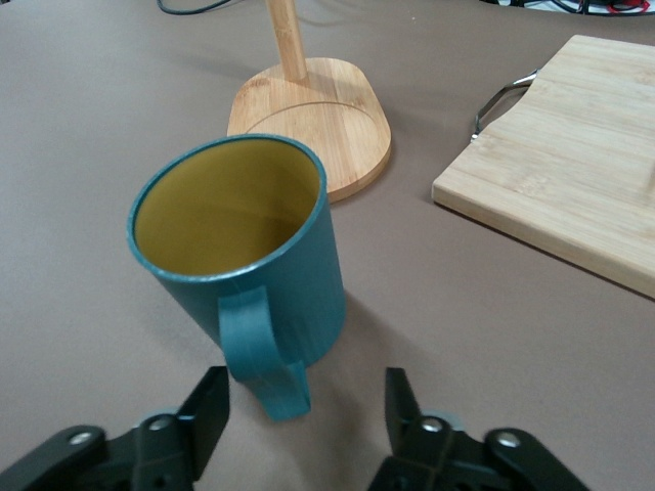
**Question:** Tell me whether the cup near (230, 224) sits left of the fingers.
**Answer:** Yes.

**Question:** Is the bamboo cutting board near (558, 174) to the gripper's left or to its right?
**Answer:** Right!

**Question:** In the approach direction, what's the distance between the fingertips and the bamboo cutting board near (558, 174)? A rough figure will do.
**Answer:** Around 0.10 m forward.

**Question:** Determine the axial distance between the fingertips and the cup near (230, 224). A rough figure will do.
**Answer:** The cup near (230, 224) is 0.06 m ahead.

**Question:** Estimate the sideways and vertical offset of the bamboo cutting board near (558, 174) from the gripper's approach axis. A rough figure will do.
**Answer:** You'd move 0.16 m right and 0.10 m up.

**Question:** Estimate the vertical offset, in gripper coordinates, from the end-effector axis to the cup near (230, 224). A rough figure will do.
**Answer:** Shift 0.07 m up.

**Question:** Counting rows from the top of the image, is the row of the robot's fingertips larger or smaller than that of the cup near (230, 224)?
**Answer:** The row number is larger for the robot's fingertips.

